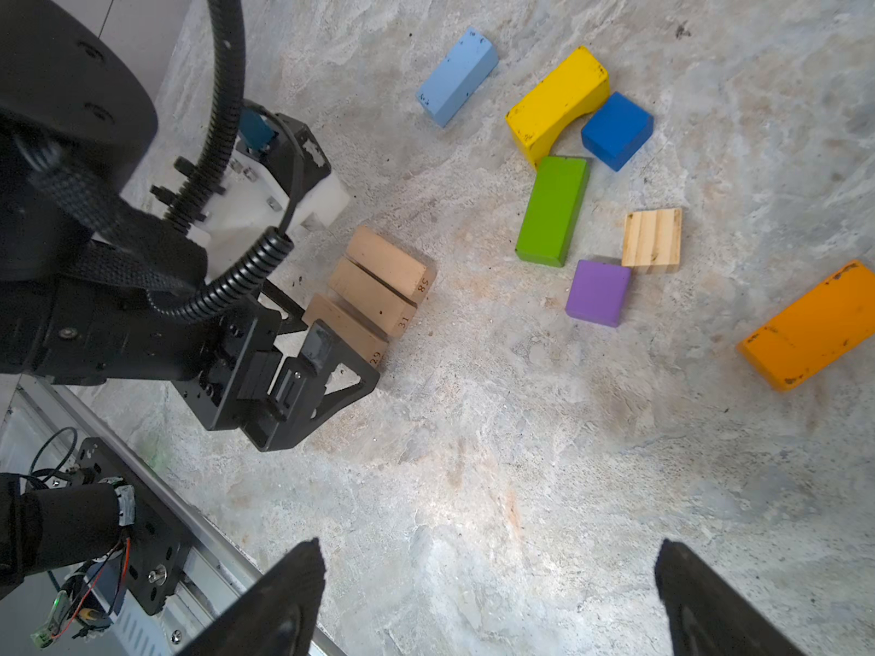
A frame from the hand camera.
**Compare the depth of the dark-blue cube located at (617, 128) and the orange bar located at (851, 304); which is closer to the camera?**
The orange bar.

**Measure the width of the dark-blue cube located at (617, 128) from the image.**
Roughly 33 millimetres.

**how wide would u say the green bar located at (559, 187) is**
Roughly 31 millimetres.

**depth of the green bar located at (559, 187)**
Roughly 226 millimetres.

